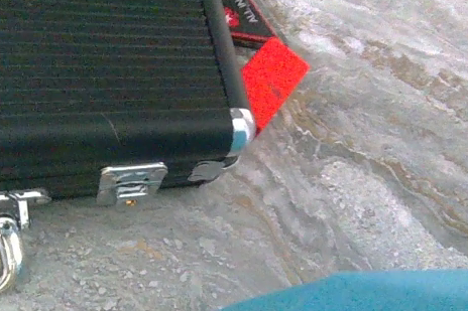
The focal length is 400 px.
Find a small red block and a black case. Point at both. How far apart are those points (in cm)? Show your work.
Small red block: pixel (274, 69), depth ~ 22.3 cm
Black case: pixel (37, 73), depth ~ 14.1 cm
Difference across the image ~ 10.2 cm
Depth difference = 22.3 - 14.1 = 8.2 cm
Straight-line distance = sqrt(difference across the image**2 + depth difference**2) = sqrt(10.2**2 + 8.2**2) = 13.1 cm
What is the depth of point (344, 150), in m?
0.260
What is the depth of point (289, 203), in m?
0.234
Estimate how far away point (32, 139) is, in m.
0.136
